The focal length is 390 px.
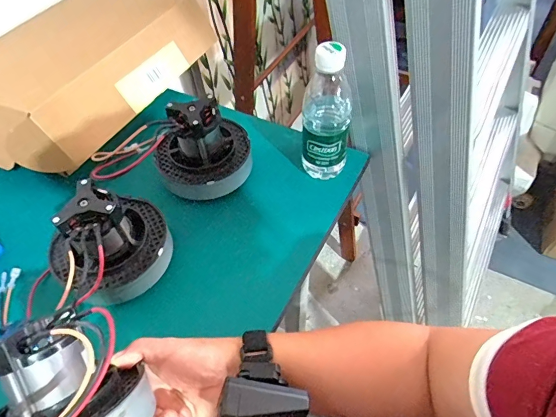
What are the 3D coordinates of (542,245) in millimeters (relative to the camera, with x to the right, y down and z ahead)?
(980, 136, 1469)

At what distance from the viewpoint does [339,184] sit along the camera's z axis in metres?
0.538

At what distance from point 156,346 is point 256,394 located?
0.094 m

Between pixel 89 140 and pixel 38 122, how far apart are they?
0.209 ft

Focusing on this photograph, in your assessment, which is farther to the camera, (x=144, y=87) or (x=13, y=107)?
(x=144, y=87)

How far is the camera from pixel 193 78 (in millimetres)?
1113

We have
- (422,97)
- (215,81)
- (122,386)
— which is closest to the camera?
(122,386)

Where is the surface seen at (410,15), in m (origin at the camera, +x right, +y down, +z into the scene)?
(0.140, -0.203, 0.417)

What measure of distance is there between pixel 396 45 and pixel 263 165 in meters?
0.227

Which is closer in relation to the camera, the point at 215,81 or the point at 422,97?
the point at 422,97

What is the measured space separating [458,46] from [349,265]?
0.994m

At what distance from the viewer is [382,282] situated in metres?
0.776

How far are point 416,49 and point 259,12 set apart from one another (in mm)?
980

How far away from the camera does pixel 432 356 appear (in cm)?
32.7

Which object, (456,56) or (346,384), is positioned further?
(456,56)

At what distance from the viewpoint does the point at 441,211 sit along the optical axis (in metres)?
0.594

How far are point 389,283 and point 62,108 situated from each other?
619mm

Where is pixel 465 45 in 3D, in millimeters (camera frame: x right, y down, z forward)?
(196, -170, 413)

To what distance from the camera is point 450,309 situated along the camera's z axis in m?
0.710

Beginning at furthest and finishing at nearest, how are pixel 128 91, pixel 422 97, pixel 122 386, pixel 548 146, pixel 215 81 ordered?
pixel 548 146 > pixel 215 81 > pixel 128 91 > pixel 422 97 > pixel 122 386

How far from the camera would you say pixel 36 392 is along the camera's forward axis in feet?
0.885

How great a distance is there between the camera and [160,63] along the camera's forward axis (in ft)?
2.036

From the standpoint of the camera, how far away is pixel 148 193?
0.493m
